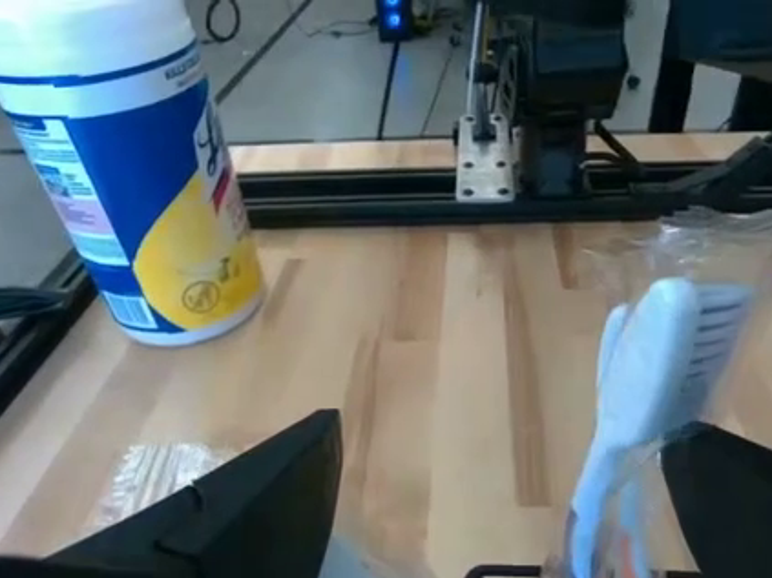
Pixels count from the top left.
Is the white-and-blue toothbrush seen at (646, 394) positioned less than 6 cm from the arm's fingertips?
=> yes
